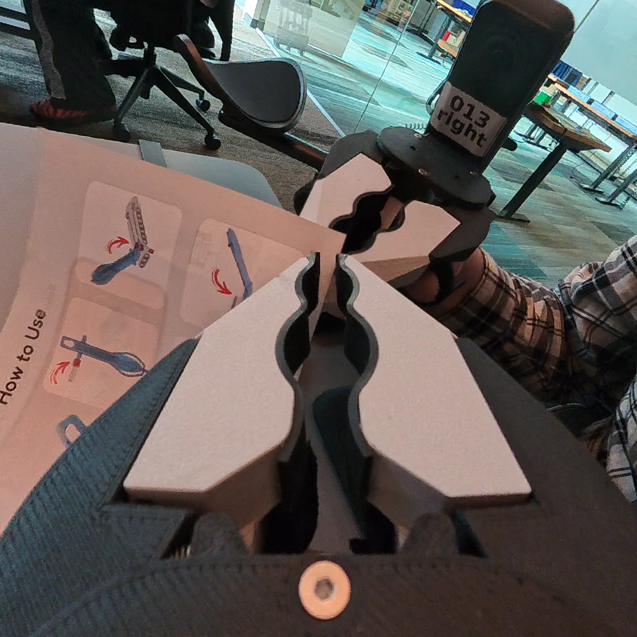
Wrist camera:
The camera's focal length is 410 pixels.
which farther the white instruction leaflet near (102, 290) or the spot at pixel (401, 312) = the white instruction leaflet near (102, 290)
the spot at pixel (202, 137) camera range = 190.6 centimeters
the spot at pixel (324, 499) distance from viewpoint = 22.2 centimeters
